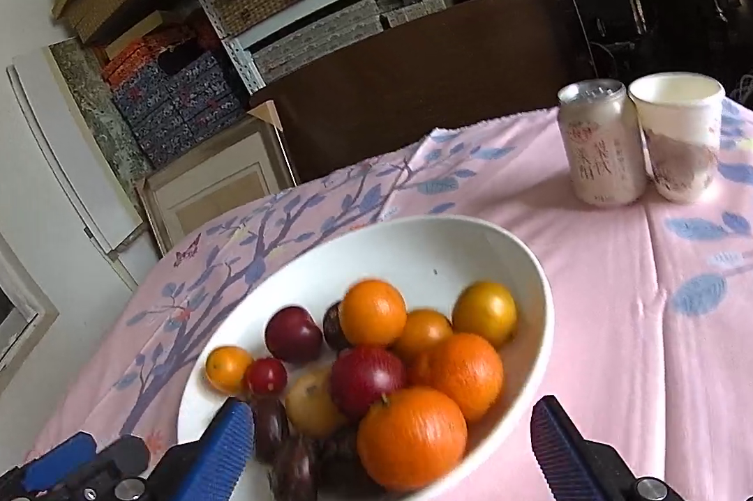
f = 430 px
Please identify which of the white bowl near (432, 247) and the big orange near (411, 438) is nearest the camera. The big orange.
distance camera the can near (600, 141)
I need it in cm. 27 centimeters.
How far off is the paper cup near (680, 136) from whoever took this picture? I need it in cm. 23 centimeters.
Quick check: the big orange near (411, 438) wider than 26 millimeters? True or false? True.
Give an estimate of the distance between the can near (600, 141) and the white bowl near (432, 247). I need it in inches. 6 inches.
